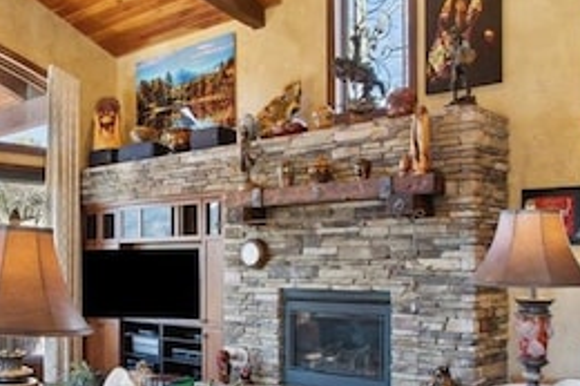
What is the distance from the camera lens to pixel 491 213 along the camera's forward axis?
5723mm

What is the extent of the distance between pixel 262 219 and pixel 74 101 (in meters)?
3.10

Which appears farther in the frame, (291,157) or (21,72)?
(21,72)

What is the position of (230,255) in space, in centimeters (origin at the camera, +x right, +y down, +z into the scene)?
(-57, 59, 670)

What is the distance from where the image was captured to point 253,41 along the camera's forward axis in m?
7.54

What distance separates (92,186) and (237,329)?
271 cm

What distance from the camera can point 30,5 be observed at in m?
7.98

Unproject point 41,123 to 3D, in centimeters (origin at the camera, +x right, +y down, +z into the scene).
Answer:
(-288, -82, 803)

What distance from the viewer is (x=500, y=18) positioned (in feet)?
20.3

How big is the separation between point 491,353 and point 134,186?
3.98m

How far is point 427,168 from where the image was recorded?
18.0 feet

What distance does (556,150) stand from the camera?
5.87 m

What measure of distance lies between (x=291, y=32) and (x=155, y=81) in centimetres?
196

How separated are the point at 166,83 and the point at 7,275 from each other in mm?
6652

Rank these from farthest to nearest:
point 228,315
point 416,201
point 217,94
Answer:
point 217,94 > point 228,315 > point 416,201

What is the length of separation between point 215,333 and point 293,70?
2657 mm

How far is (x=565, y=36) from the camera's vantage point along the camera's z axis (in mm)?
5935

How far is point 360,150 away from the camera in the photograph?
5.97 metres

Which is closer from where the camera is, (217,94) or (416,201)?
(416,201)

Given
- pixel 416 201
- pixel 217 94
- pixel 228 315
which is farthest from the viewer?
pixel 217 94

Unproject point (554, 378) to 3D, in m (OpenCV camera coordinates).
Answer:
(1.90, 1.39, 5.67)

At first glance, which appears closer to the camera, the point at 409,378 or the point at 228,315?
the point at 409,378

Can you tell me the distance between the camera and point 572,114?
19.2 feet
